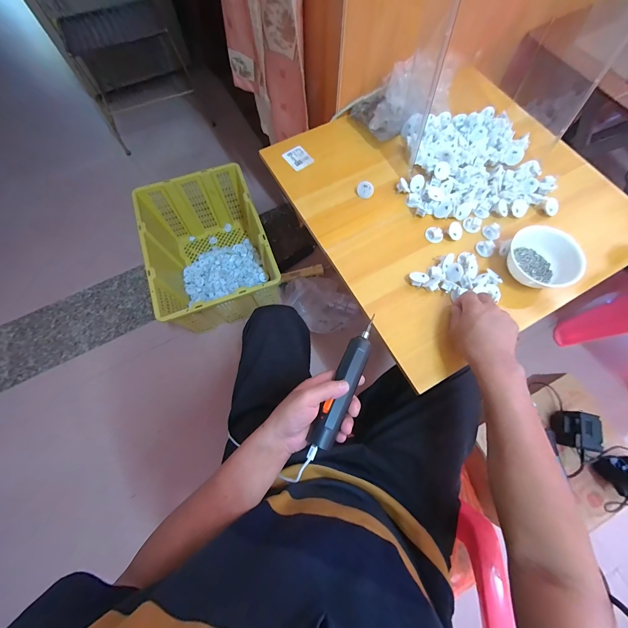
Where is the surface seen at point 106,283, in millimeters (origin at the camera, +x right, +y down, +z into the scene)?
(-782, -115, 1058)

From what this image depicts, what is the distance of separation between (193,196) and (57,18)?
922 millimetres

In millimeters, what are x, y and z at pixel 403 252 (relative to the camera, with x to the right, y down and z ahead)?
(169, -117, 532)

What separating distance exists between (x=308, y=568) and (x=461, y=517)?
290 mm

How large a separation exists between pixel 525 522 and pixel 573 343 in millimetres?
909

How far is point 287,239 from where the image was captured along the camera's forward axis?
1.120 metres

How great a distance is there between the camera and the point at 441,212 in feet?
1.802

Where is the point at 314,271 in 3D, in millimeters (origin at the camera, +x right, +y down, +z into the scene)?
(1, -155, 1018)

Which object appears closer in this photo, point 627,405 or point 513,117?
point 513,117

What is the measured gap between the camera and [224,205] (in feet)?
3.464

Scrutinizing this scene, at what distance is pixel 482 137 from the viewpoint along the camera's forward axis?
59.7cm

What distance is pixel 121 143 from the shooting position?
127.0 cm

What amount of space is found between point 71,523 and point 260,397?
868 millimetres

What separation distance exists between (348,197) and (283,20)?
390 mm

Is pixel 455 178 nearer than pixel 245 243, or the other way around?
pixel 455 178

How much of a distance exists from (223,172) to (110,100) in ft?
3.003

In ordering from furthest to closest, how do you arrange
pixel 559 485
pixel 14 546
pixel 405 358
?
pixel 14 546
pixel 405 358
pixel 559 485

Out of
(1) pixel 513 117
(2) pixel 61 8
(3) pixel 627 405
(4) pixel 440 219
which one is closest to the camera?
(4) pixel 440 219

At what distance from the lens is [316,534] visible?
0.329 m

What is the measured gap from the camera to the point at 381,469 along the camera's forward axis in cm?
47.3

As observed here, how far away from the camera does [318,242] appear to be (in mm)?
541

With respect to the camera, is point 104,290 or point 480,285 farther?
point 104,290

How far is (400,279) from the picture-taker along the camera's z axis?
0.512 meters
